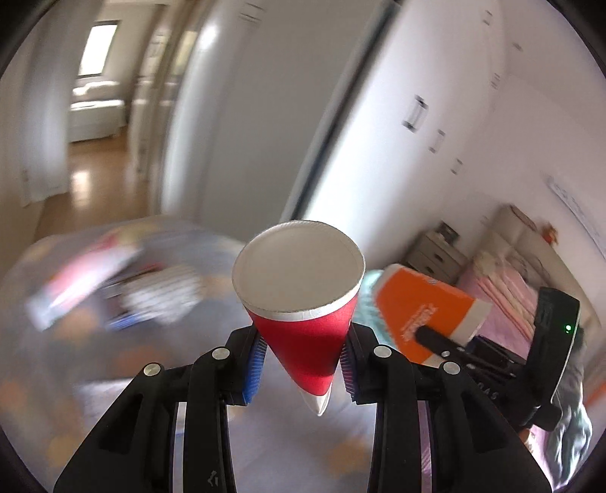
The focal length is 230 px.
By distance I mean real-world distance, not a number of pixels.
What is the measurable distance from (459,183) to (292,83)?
2.049m

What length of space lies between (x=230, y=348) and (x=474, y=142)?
93.48 inches

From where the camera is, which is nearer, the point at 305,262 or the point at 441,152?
the point at 305,262

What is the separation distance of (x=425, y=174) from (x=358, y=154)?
758 millimetres

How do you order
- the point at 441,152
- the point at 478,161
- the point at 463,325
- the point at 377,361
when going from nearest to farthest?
1. the point at 377,361
2. the point at 463,325
3. the point at 441,152
4. the point at 478,161

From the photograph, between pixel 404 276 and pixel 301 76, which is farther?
pixel 301 76

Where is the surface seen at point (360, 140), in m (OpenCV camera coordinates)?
(0.141, -0.272, 0.518)

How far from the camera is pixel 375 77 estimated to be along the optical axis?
38.5 cm

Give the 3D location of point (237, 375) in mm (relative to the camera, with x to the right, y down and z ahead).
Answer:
(-22, 42, 69)

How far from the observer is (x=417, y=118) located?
0.648 m

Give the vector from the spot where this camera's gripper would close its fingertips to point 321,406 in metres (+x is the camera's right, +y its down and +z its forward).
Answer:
(0.013, 0.073, 0.005)

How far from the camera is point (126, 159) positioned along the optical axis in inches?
74.92

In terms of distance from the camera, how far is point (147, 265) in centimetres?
25.9

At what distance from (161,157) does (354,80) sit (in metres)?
0.789

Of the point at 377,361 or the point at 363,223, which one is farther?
the point at 363,223

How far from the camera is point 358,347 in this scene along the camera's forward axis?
82 mm

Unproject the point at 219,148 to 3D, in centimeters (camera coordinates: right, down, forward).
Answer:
(-32.9, -40.5, 81.6)

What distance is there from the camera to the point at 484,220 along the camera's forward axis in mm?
1726

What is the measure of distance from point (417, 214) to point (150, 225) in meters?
1.592

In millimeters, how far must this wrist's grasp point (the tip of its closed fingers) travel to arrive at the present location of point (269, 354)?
148

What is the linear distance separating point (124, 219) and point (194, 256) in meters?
1.516

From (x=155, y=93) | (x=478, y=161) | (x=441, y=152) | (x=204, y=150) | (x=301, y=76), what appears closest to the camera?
(x=301, y=76)

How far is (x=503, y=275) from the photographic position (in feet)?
3.929

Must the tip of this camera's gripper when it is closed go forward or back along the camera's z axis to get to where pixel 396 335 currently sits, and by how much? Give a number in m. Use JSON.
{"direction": "forward", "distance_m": 0.075}

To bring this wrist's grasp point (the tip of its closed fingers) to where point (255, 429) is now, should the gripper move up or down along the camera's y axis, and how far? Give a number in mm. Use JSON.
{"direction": "down", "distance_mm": 136}

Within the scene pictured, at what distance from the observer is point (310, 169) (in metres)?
0.535

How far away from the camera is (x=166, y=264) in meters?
0.275
